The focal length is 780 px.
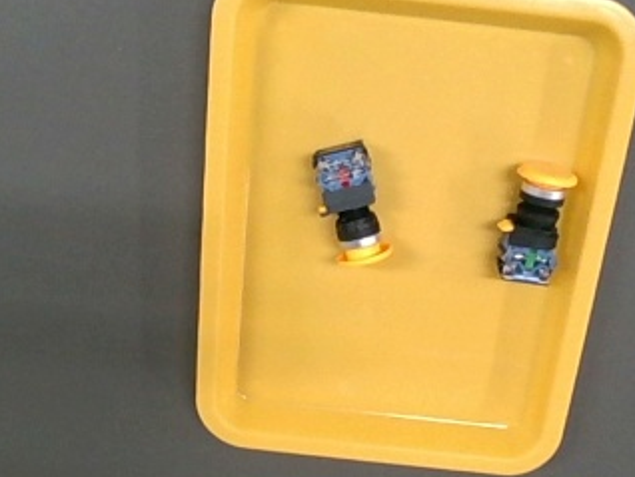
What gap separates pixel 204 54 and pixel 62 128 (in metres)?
0.111

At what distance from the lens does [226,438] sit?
564 millimetres

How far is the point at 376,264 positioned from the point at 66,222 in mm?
221

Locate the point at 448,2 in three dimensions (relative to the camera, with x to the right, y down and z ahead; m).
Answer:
(0.079, -0.142, 0.475)

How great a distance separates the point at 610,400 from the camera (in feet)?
1.855

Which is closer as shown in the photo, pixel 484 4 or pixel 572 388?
pixel 484 4

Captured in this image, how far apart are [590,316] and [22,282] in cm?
41.2

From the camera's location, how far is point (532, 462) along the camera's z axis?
553 millimetres

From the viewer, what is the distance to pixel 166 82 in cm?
52.2

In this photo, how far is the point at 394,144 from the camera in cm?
52.3

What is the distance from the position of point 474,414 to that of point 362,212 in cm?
18.7

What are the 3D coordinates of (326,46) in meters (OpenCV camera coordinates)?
(0.006, -0.123, 0.507)

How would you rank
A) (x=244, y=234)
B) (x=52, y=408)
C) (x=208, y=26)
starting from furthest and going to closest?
(x=52, y=408) > (x=244, y=234) > (x=208, y=26)

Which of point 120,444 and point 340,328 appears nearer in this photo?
point 340,328

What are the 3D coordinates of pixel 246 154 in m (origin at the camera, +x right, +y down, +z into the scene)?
(-0.048, -0.056, 0.527)

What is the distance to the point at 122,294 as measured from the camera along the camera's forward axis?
22.27 inches

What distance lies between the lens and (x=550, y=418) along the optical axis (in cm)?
54.4

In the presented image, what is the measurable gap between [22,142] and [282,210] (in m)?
0.184

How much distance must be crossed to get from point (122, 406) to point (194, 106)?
9.32 inches

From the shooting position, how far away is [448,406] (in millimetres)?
575

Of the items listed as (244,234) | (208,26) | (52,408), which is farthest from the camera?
(52,408)

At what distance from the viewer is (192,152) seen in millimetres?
534

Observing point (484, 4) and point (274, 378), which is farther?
point (274, 378)
